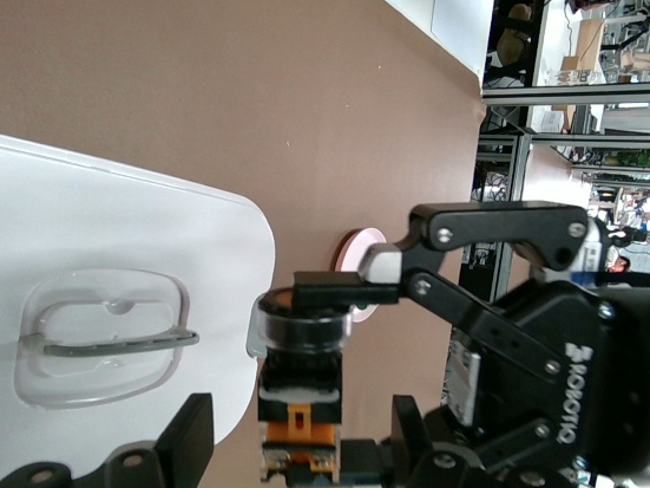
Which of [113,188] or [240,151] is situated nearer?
[113,188]

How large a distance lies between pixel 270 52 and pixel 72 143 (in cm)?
29.9

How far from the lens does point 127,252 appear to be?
0.324 metres

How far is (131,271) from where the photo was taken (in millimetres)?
329

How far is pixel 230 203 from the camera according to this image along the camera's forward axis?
0.395 meters

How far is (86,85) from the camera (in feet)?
1.417

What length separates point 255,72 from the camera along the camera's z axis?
603 mm

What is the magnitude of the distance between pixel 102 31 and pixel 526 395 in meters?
0.470

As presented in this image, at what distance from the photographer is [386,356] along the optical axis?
105.3 cm

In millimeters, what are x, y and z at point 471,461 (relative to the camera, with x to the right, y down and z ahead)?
(47, 69, 143)

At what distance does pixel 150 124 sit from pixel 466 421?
0.446 meters

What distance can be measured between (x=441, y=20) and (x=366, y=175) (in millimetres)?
445

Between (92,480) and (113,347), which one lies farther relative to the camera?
(113,347)

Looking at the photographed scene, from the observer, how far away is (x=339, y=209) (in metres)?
0.807

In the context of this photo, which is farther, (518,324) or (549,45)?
(549,45)

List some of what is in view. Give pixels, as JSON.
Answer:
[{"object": "clear recessed handle", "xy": [103, 342]}]

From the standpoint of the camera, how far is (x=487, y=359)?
16.4cm

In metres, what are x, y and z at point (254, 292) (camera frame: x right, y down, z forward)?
(-0.067, 0.046, 0.433)
